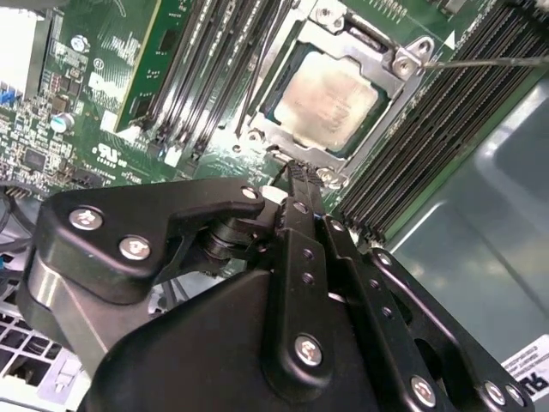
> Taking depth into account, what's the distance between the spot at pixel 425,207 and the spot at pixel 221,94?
around 13.9 cm
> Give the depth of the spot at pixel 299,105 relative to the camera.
around 17.4 cm
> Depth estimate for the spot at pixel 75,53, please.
around 17.0 cm
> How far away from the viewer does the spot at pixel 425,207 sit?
around 21.1 cm
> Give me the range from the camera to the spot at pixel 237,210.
around 10.6 cm
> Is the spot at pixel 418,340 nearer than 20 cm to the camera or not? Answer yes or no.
yes
